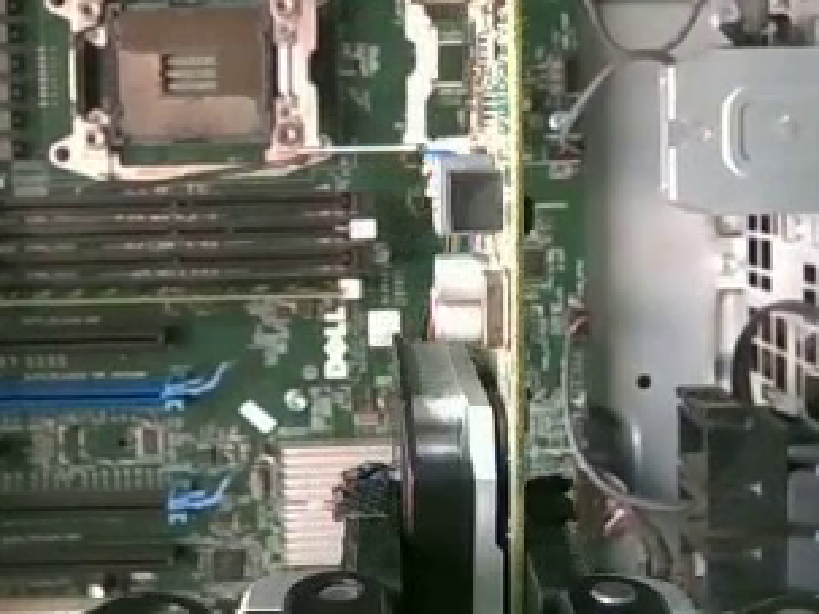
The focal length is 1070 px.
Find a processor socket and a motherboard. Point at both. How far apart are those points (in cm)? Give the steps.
Processor socket: at (187, 66), depth: about 38.6 cm
Motherboard: at (150, 147), depth: about 38.8 cm
Offset across the image: about 3.3 cm
Depth offset = 38.8 - 38.6 = 0.2 cm
Straight-line distance = sqrt(offset across the image^2 + depth offset^2) = sqrt(3.3^2 + 0.2^2) = 3.3 cm
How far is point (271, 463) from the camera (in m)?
0.39
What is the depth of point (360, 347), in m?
0.39
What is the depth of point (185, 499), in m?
0.38
